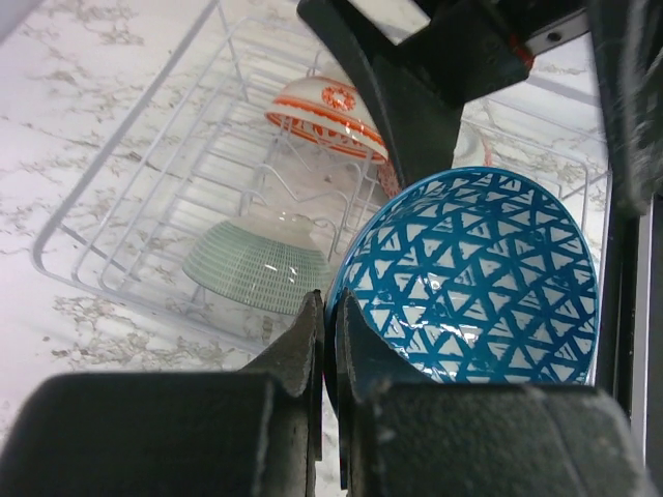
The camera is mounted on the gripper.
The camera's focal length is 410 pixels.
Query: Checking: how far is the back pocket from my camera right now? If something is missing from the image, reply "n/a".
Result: n/a
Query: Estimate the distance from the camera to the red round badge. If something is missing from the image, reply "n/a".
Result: n/a
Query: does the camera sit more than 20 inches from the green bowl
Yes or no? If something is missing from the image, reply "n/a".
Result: no
